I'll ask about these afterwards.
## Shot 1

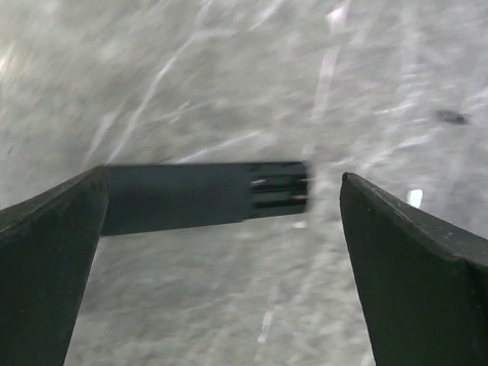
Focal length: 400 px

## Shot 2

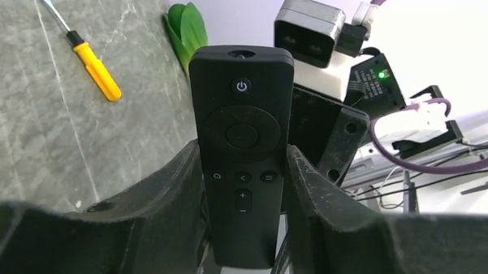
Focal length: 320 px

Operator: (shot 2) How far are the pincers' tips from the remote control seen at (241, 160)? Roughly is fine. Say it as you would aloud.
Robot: Eight millimetres.
